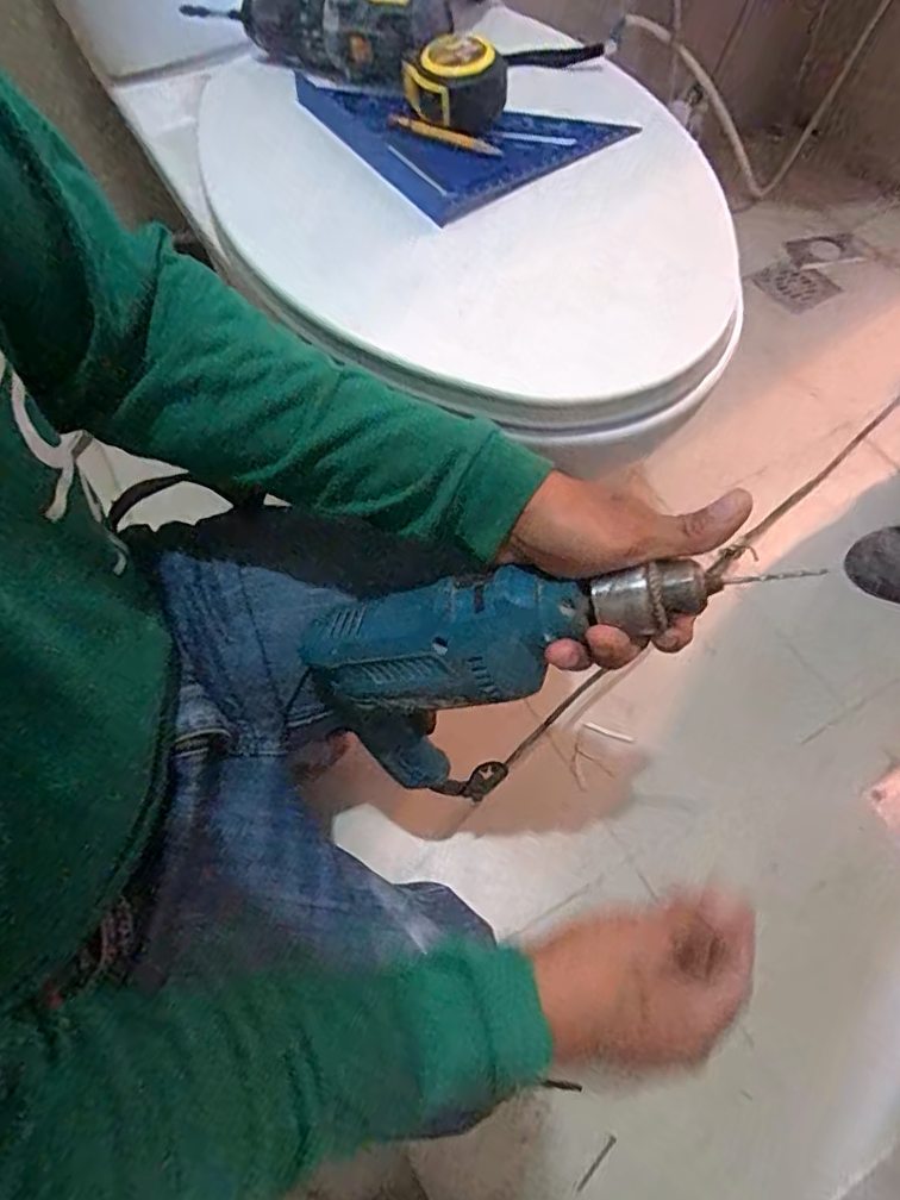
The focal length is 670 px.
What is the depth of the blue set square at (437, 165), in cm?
49.2
